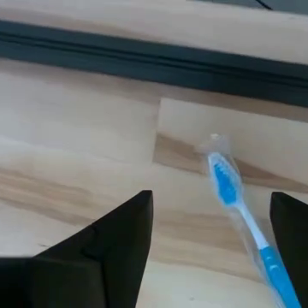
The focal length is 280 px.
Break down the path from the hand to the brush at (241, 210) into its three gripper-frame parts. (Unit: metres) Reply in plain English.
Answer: Travel 0.024 m to the right, 0.036 m down and 0.052 m forward.
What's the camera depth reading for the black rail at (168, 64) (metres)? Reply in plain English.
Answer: 0.149 m from the camera.
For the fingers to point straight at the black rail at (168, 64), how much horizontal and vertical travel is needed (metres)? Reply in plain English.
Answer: The move is 0.020 m to the left and 0.049 m up.
